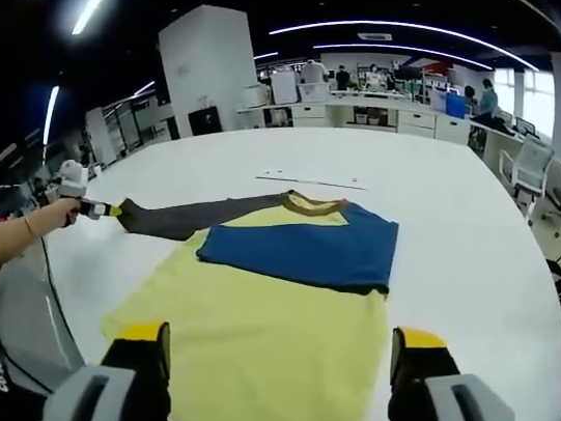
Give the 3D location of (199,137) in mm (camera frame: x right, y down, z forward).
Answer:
(-533, -495, 1333)

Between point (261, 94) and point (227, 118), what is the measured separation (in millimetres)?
632

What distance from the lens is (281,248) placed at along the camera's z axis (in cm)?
32.7

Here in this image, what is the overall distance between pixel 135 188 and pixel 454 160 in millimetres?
1194

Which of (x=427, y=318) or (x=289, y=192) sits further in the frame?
(x=289, y=192)

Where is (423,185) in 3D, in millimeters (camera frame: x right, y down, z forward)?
(348, -68, 450)

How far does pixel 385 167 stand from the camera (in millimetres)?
548

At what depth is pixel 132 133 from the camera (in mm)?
4633

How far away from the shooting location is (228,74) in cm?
263.9

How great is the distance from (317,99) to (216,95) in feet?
4.486

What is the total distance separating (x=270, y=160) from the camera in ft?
2.261

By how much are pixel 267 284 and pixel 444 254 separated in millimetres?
275

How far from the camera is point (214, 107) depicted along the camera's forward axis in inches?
97.48

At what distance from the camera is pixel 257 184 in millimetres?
549

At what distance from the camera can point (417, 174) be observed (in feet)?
1.634

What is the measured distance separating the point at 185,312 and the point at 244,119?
9.798 ft

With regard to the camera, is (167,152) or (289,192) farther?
(167,152)

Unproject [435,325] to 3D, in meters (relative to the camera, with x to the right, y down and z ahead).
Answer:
(0.181, 0.128, 0.181)

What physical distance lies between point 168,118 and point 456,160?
3.736 meters

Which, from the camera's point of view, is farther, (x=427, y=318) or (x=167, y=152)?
(x=167, y=152)

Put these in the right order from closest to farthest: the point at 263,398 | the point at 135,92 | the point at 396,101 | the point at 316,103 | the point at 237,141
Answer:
the point at 263,398 < the point at 237,141 < the point at 316,103 < the point at 396,101 < the point at 135,92

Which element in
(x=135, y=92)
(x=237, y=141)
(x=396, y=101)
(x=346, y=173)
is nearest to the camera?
(x=346, y=173)

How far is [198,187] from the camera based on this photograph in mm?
595
